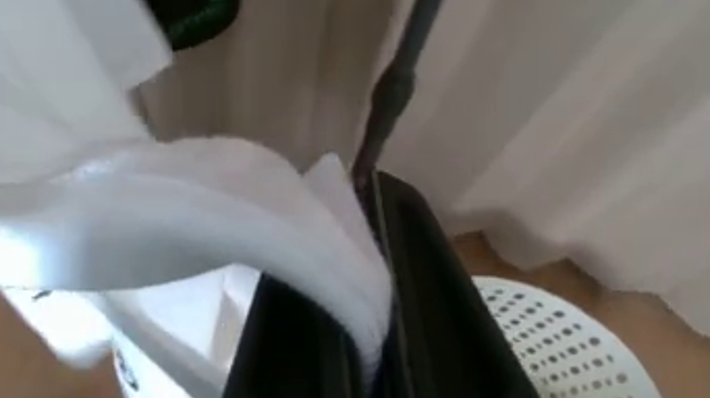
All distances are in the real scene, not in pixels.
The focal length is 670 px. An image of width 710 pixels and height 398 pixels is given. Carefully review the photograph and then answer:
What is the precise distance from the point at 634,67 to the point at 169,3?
0.56 metres

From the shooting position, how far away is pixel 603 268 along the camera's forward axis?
4.316 ft

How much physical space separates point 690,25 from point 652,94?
120 mm

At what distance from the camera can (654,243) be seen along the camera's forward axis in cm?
118.4

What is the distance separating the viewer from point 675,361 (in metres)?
1.40

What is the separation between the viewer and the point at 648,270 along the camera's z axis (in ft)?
4.15

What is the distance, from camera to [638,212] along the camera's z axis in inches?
44.00

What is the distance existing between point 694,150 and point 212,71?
2.335ft

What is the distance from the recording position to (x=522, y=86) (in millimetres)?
920

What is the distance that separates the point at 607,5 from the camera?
2.492 ft

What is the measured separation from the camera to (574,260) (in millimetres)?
1327

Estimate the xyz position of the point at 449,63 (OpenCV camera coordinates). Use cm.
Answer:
(12.8, -18.5, 94.8)

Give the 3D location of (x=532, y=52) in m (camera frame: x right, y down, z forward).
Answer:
(0.217, -0.178, 0.857)

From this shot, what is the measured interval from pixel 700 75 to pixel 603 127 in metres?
0.16

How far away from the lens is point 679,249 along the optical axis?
1180 mm

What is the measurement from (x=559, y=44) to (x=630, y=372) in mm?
531

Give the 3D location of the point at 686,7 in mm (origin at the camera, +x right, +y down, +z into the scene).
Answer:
(343, -199, 736)

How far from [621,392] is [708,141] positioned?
0.41m
